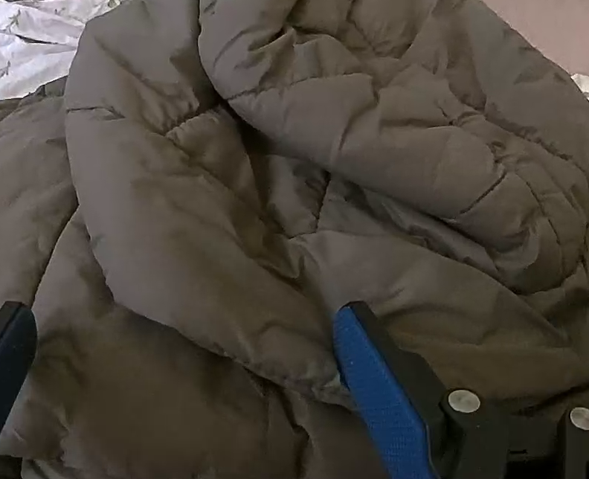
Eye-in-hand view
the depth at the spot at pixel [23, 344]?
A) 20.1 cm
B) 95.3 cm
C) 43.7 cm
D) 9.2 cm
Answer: D)
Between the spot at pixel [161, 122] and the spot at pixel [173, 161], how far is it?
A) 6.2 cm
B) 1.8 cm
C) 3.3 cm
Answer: B)
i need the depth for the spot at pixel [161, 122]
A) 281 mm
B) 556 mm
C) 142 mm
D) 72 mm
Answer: C)
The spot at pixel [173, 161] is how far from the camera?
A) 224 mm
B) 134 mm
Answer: B)
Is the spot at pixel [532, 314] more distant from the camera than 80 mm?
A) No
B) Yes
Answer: B)
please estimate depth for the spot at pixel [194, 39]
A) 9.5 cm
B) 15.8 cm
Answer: B)
